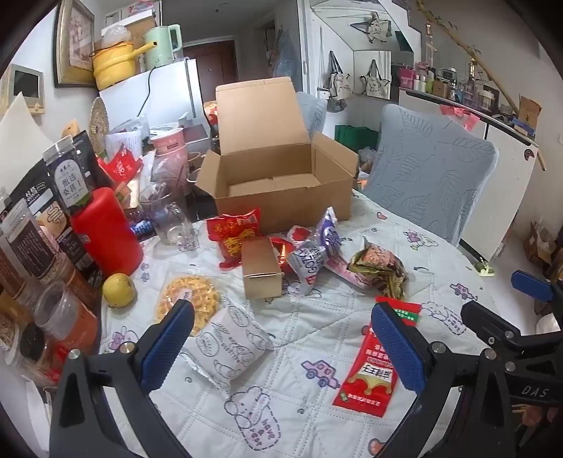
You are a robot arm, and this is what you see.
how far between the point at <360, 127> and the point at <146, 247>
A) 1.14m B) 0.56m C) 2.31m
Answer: C)
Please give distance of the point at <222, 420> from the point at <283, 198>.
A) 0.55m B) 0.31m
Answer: B)
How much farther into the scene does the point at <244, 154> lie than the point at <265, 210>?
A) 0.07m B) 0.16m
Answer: B)
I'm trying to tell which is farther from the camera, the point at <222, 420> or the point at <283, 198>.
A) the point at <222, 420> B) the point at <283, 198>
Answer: B)
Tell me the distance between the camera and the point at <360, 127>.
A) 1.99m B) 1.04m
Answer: A)
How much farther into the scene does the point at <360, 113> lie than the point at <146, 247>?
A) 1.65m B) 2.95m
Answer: A)
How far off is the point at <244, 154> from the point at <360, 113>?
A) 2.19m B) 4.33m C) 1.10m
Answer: A)
